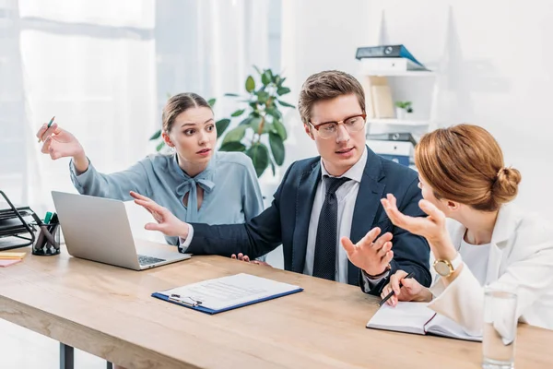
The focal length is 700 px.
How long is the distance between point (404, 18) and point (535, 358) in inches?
108

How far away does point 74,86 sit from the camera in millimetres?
3617

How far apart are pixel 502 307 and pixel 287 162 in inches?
129

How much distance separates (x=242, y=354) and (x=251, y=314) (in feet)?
0.89

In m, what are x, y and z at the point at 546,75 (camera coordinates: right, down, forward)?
(1.28, -0.52, 3.31)

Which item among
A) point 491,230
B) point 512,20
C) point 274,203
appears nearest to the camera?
point 491,230

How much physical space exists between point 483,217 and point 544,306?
30 cm

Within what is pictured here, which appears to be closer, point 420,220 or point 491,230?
point 420,220

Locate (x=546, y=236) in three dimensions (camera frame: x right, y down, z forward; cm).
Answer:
(63, 12, 162)

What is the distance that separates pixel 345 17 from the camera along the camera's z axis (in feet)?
13.3

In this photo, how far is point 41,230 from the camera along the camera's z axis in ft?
7.43

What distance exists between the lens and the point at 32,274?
2.01 meters

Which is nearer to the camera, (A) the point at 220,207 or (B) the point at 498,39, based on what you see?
(A) the point at 220,207

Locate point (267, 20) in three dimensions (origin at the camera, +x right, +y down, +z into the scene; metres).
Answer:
(-0.06, -1.06, 4.52)

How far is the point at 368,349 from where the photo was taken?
138cm

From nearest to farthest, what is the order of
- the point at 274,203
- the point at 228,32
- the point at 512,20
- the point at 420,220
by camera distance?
the point at 420,220, the point at 274,203, the point at 512,20, the point at 228,32

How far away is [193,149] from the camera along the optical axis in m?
2.59

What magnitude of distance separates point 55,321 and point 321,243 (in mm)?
870

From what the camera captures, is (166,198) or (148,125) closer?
(166,198)

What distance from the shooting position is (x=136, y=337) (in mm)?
1463

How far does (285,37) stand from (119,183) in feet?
6.87

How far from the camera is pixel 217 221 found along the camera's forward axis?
8.67 feet

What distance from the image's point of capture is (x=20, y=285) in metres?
1.89
